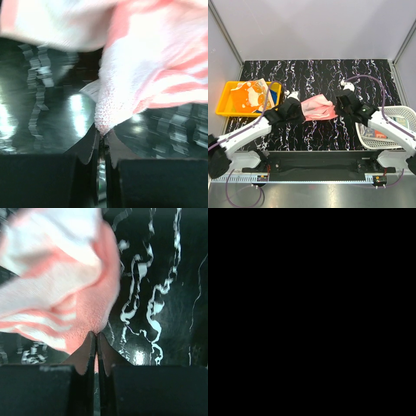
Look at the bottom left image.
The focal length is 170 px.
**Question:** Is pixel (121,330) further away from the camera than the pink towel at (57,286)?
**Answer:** Yes.

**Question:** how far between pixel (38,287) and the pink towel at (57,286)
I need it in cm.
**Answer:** It comes to 2.5 centimeters.

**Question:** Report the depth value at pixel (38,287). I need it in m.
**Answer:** Its depth is about 0.206 meters.

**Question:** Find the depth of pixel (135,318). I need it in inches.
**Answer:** I'd estimate 10.7 inches.

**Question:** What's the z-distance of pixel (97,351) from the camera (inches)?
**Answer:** Estimated at 4.1 inches.

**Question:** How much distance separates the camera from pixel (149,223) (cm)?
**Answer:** 25.3 centimeters from the camera.

